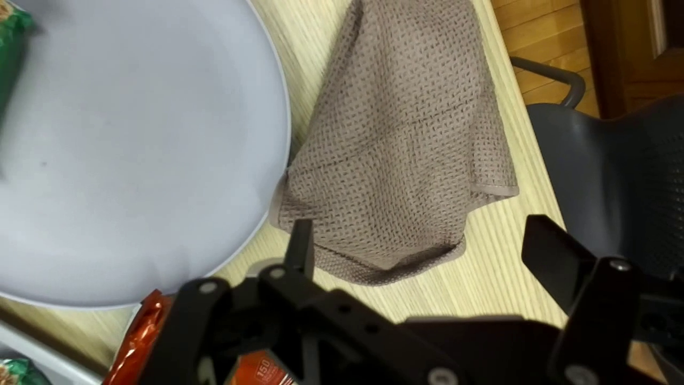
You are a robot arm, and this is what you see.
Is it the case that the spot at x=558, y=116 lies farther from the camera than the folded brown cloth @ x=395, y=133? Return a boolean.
True
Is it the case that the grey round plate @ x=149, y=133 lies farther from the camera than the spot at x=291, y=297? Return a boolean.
True
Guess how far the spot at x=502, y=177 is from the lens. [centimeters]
Around 28.4 cm.
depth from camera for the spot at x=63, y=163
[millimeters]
That's 264 mm.
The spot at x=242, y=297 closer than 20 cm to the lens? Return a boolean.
True
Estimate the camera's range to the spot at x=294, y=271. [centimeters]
I'd say 11.3 cm.
